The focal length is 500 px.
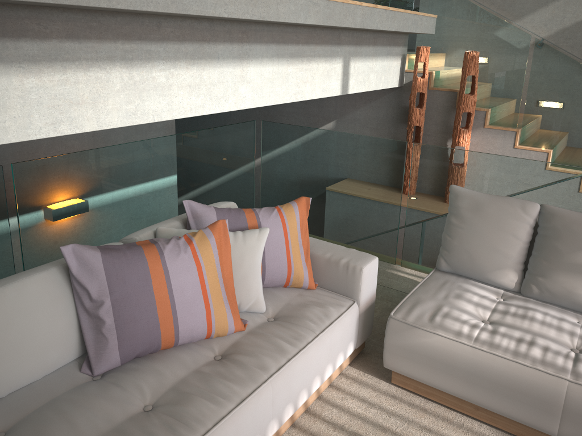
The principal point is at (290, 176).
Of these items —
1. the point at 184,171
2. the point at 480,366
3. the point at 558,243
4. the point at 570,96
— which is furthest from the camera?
the point at 570,96

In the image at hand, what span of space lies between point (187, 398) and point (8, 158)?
9.31 ft

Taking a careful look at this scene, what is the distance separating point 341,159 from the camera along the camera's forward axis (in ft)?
13.1

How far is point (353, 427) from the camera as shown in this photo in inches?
88.7

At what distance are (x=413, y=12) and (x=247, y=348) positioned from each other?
12.4 feet

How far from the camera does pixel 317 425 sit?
7.41 feet

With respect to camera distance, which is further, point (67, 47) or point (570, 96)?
point (570, 96)

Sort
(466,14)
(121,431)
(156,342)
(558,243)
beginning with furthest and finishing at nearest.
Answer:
(466,14)
(558,243)
(156,342)
(121,431)

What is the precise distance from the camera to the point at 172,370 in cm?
196

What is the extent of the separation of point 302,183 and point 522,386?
8.09 ft

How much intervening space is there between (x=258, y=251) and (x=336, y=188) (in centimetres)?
176

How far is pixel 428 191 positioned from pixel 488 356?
5.29 ft

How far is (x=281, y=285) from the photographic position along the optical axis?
2.62 m

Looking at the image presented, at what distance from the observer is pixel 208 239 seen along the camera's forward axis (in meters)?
2.20

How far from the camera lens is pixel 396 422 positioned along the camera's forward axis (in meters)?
2.30

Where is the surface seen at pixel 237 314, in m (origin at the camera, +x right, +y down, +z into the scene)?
(-0.24, 0.62, 2.22)

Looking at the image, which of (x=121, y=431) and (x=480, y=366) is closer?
(x=121, y=431)

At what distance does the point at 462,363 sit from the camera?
7.38ft

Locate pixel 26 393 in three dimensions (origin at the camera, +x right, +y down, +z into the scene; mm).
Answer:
(-967, 795, 1835)

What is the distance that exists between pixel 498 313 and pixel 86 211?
7.98 feet

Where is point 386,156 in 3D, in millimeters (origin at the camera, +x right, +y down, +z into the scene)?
(716, -147, 3776)

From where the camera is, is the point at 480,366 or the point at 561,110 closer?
the point at 480,366

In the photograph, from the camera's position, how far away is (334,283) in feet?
8.65
